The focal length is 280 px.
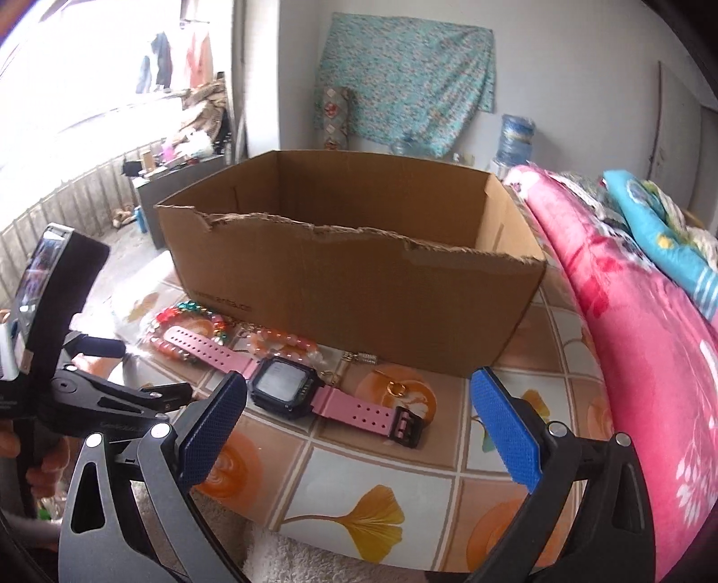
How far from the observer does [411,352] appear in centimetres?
19.6

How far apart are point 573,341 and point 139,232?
2238 millimetres

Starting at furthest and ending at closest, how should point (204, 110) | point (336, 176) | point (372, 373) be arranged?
point (204, 110)
point (336, 176)
point (372, 373)

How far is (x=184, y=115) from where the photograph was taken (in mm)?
1449

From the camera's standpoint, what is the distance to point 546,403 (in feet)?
0.55

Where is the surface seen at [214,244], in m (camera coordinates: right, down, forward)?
(-0.107, -0.039, 0.186)

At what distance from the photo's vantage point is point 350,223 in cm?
38.9

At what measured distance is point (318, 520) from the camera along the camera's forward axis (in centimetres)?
11.5

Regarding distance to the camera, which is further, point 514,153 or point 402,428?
point 514,153

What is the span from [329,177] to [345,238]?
0.25 metres

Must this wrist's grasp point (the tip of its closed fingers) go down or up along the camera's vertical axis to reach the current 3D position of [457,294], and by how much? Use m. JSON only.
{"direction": "up", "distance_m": 0.038}

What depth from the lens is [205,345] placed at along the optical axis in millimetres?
198

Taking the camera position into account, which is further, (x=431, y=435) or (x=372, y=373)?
(x=372, y=373)

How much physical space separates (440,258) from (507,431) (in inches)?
3.71

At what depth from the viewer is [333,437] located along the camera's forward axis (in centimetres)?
15.9

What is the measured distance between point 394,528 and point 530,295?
0.508ft

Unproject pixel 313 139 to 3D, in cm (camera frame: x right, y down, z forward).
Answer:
(-34.3, -127.8, 197.0)

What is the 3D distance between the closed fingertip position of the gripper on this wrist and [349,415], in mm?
52

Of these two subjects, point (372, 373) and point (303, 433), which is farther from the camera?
point (372, 373)

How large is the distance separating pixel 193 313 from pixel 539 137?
2.36 m

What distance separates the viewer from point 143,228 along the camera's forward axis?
144.2 cm

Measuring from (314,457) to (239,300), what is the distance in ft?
0.47

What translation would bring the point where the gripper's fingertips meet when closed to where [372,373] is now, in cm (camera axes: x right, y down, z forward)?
(1.1, 2.1, 7.0)

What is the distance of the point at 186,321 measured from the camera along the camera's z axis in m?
0.23

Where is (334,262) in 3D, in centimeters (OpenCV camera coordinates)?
(-1.3, -2.0, 16.5)

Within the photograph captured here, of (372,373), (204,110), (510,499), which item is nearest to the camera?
(510,499)

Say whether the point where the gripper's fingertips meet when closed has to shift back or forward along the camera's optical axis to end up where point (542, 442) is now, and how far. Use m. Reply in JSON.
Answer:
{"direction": "back", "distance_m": 0.070}
